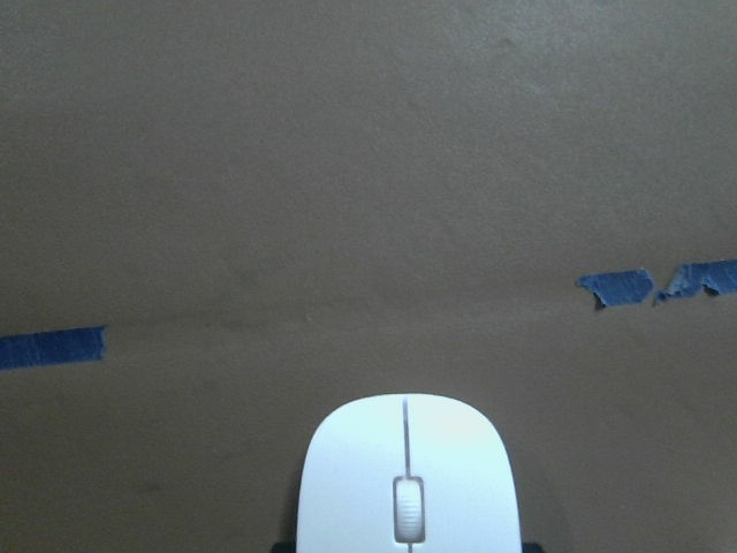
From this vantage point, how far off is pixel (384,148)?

around 16.3 centimeters

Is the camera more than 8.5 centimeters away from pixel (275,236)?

yes

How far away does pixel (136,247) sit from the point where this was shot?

around 16.1 centimeters

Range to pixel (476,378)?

around 15.7 centimeters

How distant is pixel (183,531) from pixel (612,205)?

around 15.8 centimeters

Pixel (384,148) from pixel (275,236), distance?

around 4.3 centimeters

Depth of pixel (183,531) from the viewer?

around 15.4 centimeters

